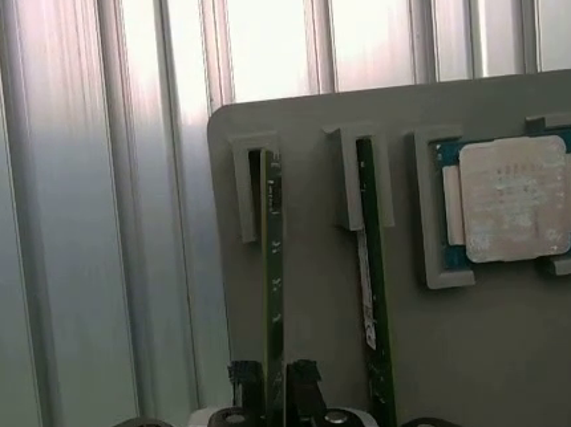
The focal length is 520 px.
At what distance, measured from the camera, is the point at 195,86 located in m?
0.201

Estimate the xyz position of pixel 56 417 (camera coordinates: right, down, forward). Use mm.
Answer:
(-92, 82, 203)

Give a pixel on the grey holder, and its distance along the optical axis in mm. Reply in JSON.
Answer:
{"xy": [489, 345], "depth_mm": 205}

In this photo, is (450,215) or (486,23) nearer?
(450,215)

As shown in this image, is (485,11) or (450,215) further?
(485,11)

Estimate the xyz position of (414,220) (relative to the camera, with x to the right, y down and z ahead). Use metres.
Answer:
(0.047, 0.003, 0.196)

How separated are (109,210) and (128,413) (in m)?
0.082

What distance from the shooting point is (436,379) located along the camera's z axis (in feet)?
0.672

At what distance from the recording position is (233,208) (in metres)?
0.194

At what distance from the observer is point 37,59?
0.196 meters

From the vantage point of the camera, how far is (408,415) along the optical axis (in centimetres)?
20.5

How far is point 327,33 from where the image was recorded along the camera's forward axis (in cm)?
20.5

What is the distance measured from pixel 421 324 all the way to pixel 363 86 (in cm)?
9.4

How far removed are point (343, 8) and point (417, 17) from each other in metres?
0.030

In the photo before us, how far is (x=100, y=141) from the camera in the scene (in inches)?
7.86

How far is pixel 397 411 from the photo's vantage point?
0.671 ft

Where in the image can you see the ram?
(271,252)
